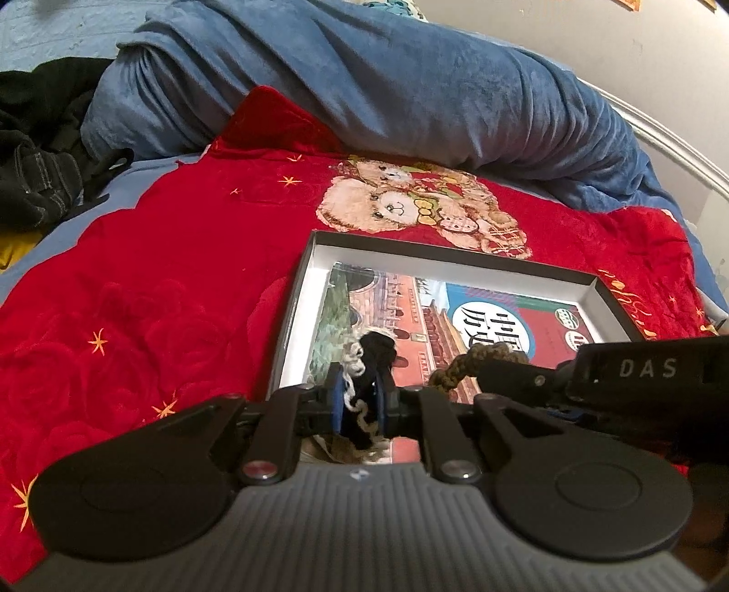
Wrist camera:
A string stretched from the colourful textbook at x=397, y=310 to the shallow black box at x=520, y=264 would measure 5.6in.
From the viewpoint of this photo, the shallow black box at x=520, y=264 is 12.4in away.
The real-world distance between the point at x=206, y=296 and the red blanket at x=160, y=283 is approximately 1.7in.
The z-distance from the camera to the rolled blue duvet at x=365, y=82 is 18.8in.
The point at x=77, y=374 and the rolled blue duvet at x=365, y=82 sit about 21.2in from each other.
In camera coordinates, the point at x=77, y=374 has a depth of 6.2in.
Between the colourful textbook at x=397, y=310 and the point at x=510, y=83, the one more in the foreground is the colourful textbook at x=397, y=310.
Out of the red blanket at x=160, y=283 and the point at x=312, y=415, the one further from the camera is the red blanket at x=160, y=283.
